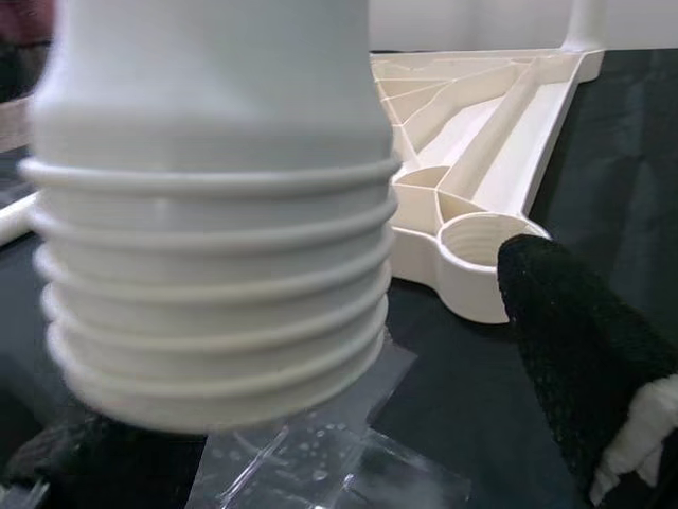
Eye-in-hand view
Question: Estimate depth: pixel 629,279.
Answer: Depth: 0.231 m.

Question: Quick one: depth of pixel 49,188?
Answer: Estimated at 0.068 m.

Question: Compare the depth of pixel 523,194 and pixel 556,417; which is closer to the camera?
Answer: Pixel 556,417 is the nearer one.

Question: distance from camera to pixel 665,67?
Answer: I'd say 0.540 m.

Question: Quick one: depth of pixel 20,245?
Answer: The camera is 0.368 m from pixel 20,245.

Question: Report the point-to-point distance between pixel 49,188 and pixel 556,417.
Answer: About 0.093 m apart.

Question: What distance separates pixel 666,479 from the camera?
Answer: Looks like 0.053 m.

